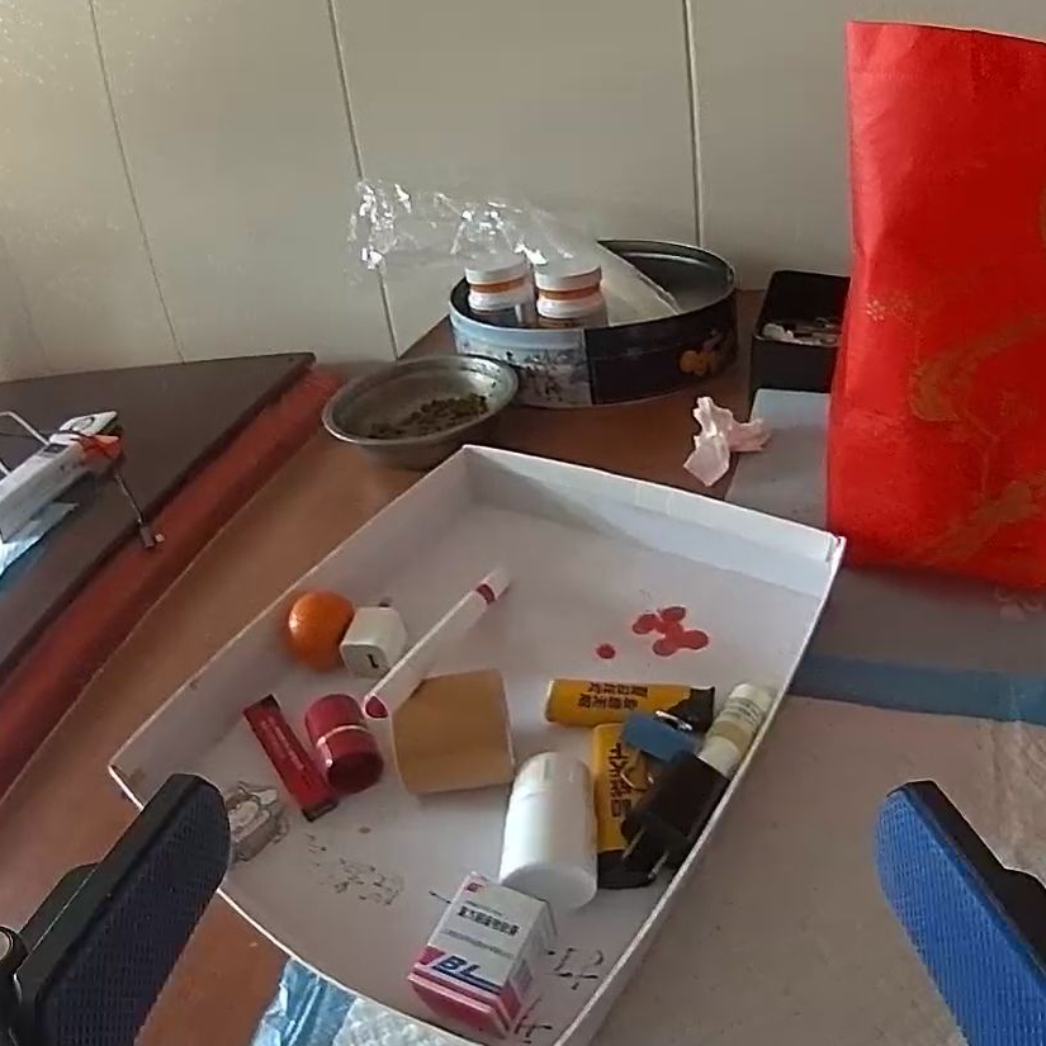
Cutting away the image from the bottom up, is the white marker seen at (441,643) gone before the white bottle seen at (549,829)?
no
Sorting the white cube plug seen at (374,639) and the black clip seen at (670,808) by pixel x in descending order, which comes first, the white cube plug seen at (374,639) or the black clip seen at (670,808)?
the black clip
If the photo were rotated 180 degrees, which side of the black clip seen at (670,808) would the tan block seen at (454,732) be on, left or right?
right
